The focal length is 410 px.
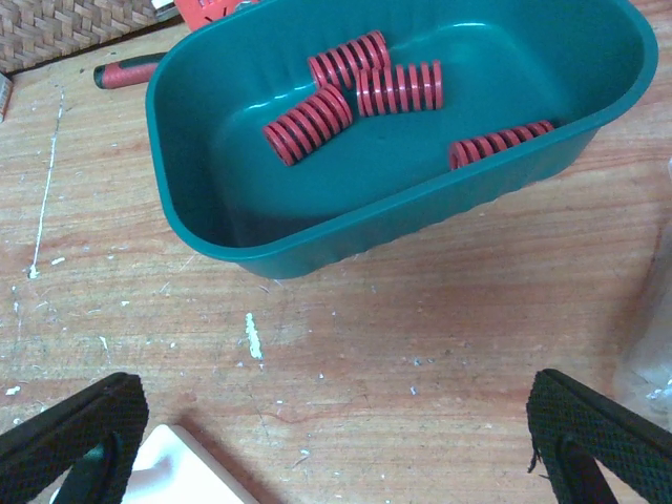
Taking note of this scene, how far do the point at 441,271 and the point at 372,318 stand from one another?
4.7 cm

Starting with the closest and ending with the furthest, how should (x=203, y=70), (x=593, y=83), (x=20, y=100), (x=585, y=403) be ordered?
(x=585, y=403) < (x=593, y=83) < (x=203, y=70) < (x=20, y=100)

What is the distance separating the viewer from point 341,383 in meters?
0.212

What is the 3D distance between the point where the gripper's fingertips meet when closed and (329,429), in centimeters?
12.3

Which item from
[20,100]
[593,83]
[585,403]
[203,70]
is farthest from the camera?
[20,100]

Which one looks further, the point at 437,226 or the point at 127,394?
the point at 437,226

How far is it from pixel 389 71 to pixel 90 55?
0.284 meters

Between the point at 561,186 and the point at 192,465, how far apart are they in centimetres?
24.6

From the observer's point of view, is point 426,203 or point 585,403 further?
point 426,203

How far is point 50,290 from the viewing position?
271 mm

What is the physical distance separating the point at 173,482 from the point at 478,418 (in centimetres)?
14.9

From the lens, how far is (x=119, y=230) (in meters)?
0.280

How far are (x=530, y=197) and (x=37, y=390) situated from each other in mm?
314

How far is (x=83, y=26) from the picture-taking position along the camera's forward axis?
1.091 feet

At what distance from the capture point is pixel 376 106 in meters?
0.261

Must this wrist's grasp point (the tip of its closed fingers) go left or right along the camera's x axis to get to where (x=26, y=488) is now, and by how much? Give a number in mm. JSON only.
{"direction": "left", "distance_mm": 48}

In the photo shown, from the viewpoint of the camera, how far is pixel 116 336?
248 mm

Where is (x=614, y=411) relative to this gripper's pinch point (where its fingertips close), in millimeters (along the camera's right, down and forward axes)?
(48, -5, -26)

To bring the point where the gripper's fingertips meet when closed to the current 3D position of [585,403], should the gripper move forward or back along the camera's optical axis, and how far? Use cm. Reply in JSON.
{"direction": "back", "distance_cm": 2.2}

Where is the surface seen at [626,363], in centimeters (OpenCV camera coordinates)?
(13.9, 5.4, 19.1)

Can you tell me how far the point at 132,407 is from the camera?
0.299 ft

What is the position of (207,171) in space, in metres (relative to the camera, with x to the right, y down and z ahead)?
(-0.082, -0.051, 0.266)

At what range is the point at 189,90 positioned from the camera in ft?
0.835

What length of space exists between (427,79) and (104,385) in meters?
0.231

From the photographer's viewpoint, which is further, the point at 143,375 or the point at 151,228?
the point at 151,228

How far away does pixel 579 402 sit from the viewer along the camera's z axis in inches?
2.97

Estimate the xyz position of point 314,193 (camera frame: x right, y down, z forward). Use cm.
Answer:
(-1.1, -3.5, 25.6)
